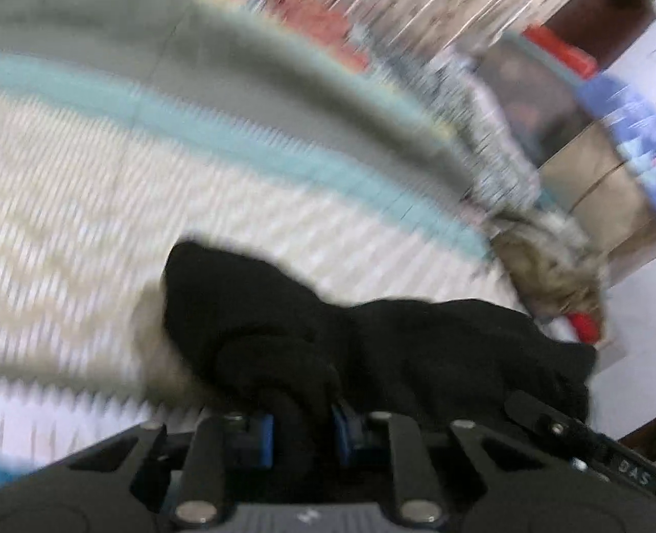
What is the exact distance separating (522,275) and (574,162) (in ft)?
1.49

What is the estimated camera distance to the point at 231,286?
6.53 inches

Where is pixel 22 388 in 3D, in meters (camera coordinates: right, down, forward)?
(-0.157, 0.058, 0.140)

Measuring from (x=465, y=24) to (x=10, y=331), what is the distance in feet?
5.16

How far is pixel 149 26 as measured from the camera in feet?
1.36

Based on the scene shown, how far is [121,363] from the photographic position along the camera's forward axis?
188mm

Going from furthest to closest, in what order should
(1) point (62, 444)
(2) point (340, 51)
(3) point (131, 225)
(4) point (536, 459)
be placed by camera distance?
1. (2) point (340, 51)
2. (3) point (131, 225)
3. (1) point (62, 444)
4. (4) point (536, 459)

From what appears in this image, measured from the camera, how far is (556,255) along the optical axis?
59.2 centimetres

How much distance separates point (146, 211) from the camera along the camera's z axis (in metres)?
0.28

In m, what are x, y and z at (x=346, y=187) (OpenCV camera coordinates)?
(0.024, -0.105, 0.494)

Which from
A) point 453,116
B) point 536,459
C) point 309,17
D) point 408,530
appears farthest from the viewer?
point 453,116

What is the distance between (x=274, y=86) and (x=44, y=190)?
405mm

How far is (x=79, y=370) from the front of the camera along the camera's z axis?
16.9 cm

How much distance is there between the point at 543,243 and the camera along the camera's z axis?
613 mm

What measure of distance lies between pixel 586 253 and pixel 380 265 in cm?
43.6

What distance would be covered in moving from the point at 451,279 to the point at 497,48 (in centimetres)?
121.9

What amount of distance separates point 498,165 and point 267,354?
2.951 ft

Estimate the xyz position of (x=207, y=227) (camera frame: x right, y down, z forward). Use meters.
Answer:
(-0.101, -0.034, 0.307)

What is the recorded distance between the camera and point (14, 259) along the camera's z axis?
0.18 m

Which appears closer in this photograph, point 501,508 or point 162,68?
point 501,508

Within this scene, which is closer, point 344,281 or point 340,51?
point 344,281

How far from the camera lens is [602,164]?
0.75 metres
